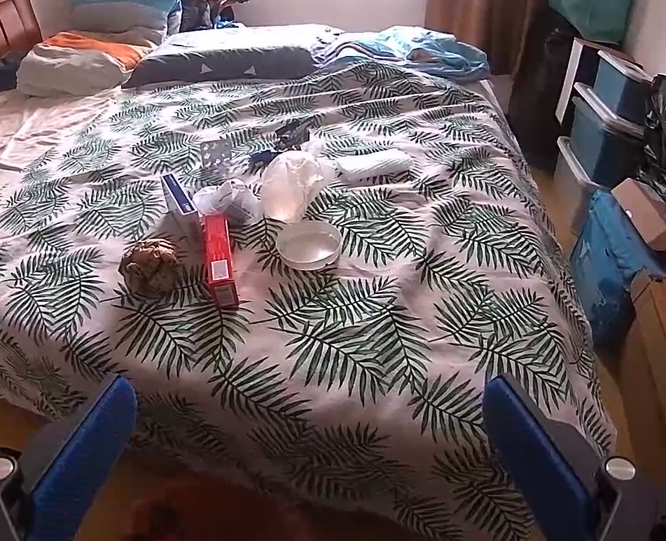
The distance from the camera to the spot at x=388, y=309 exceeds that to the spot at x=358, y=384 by 6.6cm.
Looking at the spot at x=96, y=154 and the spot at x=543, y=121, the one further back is the spot at x=543, y=121.
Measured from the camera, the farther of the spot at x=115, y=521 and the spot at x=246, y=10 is the spot at x=246, y=10.
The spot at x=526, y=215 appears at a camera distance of 67.2cm.
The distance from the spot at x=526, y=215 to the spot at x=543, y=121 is 145.1cm.
